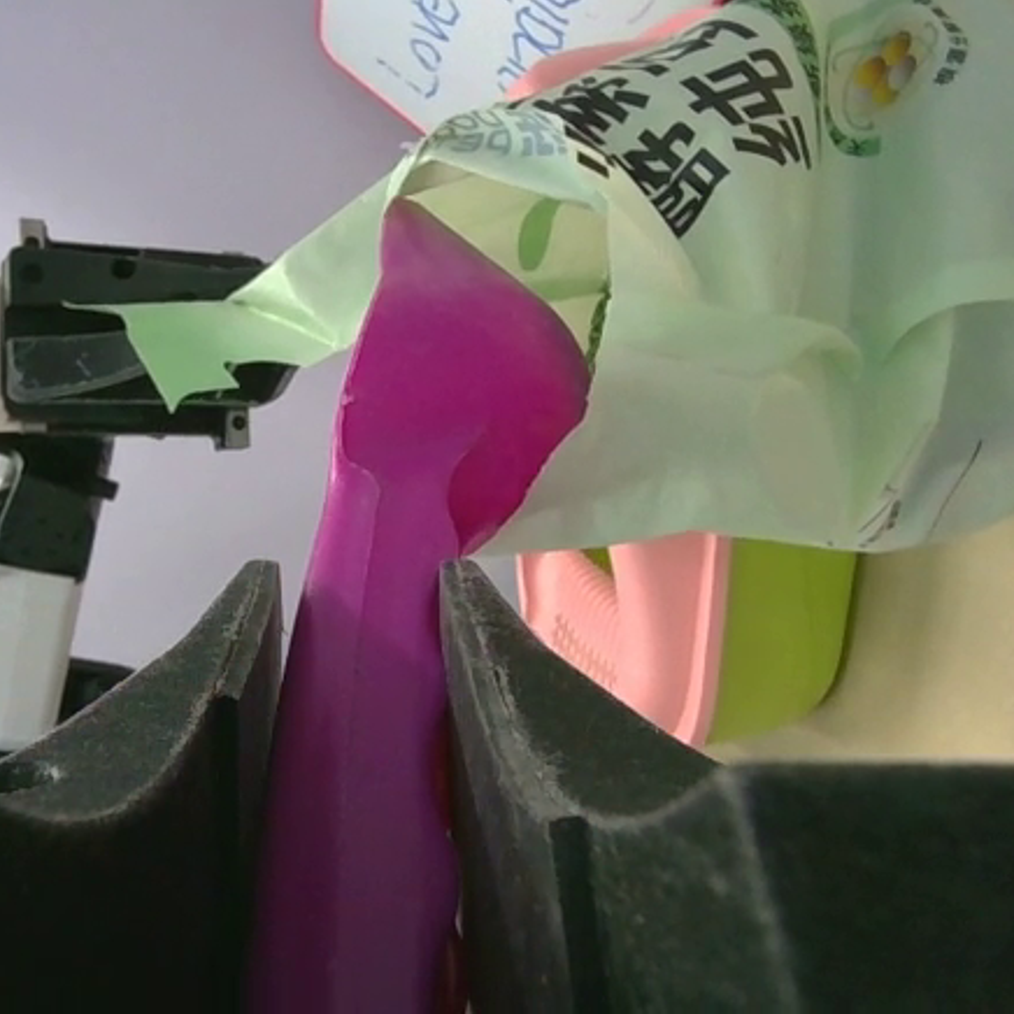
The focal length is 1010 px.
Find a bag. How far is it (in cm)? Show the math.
Pixel: (915, 229)
Edge pixels: (725, 8), (725, 531)
Size in the image = 531 - 8 = 523 px
Real size ≈ 11.4 cm
Depth = focal length * real size / size in the image = 1010 * 11.4 / 523 = 22.0 cm
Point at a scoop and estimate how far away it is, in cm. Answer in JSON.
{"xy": [463, 380], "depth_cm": 18.5}
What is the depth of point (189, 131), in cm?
91.0
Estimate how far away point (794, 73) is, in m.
0.20
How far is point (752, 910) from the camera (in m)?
0.03
